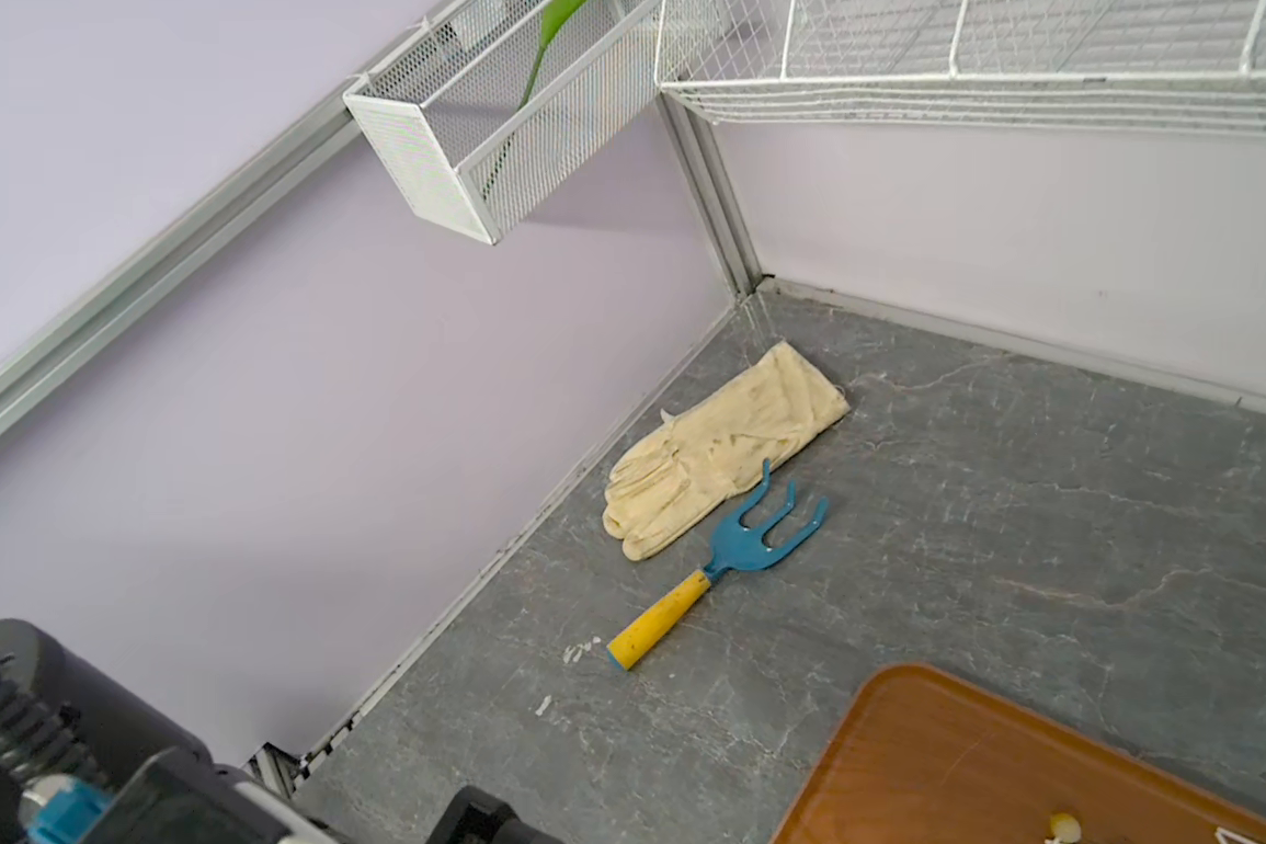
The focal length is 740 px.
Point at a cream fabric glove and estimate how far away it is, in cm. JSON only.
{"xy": [696, 459], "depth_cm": 70.9}
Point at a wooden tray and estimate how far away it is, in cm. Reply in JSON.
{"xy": [945, 779], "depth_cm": 45.4}
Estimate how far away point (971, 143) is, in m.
0.56
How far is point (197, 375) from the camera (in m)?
0.59
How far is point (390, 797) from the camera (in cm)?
64.9
